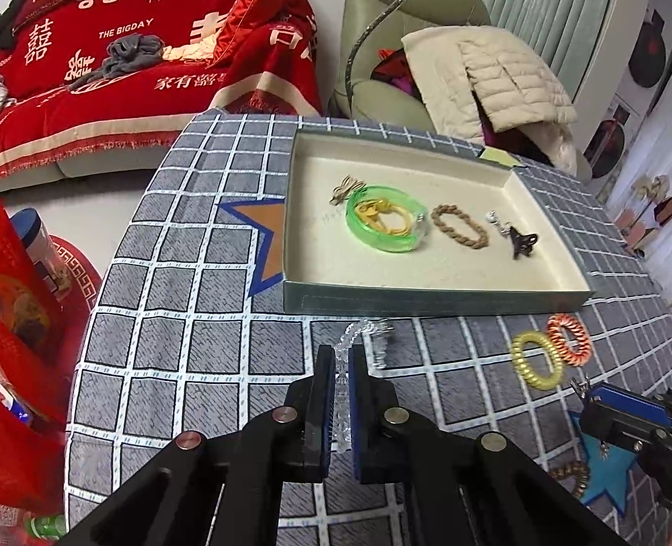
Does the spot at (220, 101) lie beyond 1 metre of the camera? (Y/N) N
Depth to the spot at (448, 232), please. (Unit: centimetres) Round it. about 28 centimetres
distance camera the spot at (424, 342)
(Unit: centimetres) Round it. about 21 centimetres
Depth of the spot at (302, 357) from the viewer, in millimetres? about 191 millimetres
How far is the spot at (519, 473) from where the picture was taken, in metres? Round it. about 0.05 metres
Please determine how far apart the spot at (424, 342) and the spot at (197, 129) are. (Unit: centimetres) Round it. about 37 centimetres
